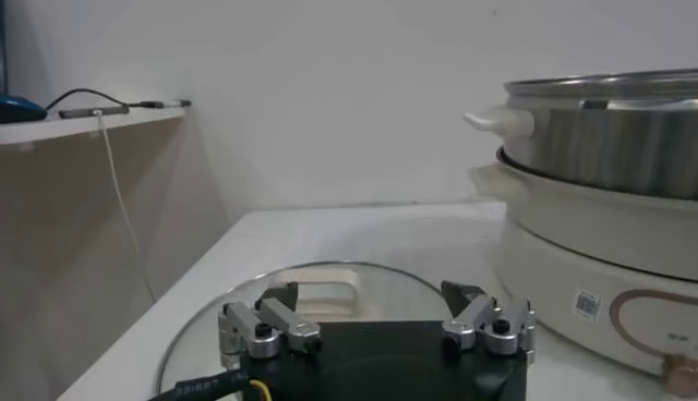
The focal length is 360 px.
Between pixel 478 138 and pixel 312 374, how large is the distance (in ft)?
1.92

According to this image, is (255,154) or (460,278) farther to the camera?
(255,154)

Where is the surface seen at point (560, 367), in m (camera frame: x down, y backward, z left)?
(0.135, -0.292, -0.171)

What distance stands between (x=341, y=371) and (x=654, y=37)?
2.365ft

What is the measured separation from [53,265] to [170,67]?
0.55 m

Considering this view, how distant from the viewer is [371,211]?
66.4 cm

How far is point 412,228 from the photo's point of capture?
0.58 m

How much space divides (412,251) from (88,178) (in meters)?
0.68

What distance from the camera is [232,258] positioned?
51.9cm

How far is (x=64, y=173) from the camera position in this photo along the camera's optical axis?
733 mm

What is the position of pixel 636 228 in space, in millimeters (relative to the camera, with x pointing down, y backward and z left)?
(17, -249, -199)

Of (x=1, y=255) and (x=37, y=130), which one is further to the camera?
(x=1, y=255)

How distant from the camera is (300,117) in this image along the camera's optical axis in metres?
0.66

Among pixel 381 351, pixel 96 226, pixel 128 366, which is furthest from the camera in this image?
pixel 96 226

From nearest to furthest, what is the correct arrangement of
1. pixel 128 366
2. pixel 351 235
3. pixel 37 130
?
pixel 128 366 → pixel 37 130 → pixel 351 235

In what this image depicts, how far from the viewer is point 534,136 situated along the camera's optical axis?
0.30m

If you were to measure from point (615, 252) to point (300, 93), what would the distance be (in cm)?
53.1

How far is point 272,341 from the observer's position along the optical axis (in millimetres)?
153

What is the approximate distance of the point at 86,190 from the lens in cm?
74.1

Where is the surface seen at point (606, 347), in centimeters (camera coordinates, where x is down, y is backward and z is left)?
(11.4, -28.3, -20.3)

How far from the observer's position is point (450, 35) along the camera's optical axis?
58.9cm

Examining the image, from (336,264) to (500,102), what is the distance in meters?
0.40

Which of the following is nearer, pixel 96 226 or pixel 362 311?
pixel 362 311
